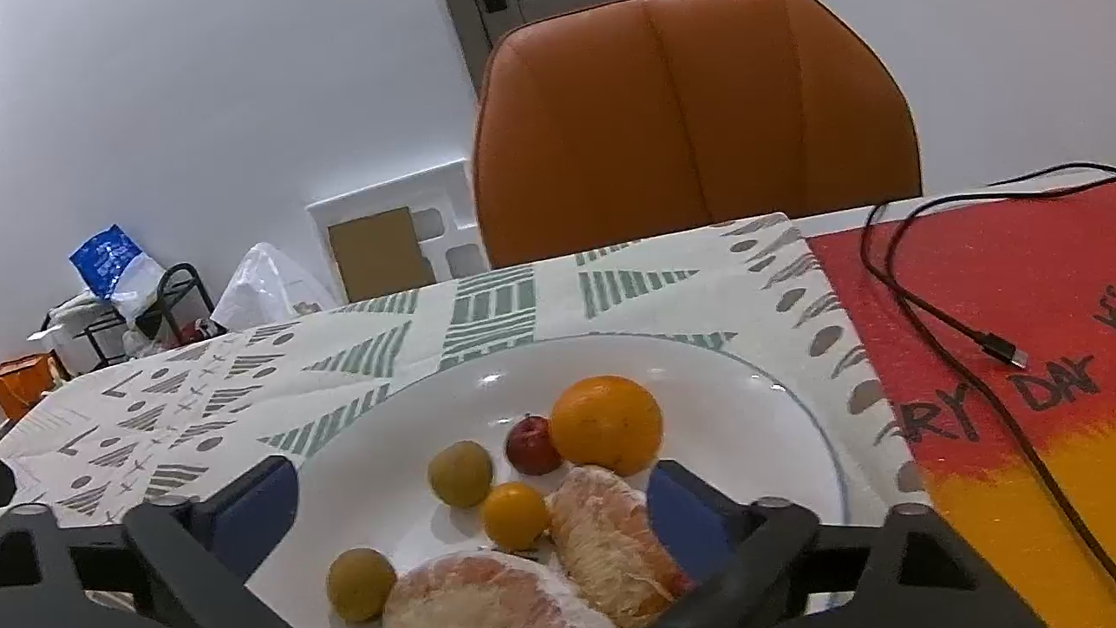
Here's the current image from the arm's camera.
Which do you think is wider in real life, the yellow-green fruit at (361, 578) or the large orange at (606, 421)? the large orange
Against the red fruit at (529, 445), is the yellow-green fruit at (361, 578) positioned right or left in this shot? left
Can you tell me if the large orange at (606, 421) is right or left of the yellow-green fruit at (361, 578) in this shot? right
For moving the red fruit at (529, 445) to the yellow-green fruit at (361, 578), state the direction in the image: up or down. down
To get to the yellow-green fruit at (361, 578), does the large orange at (606, 421) need to travel up or down in the frame? down
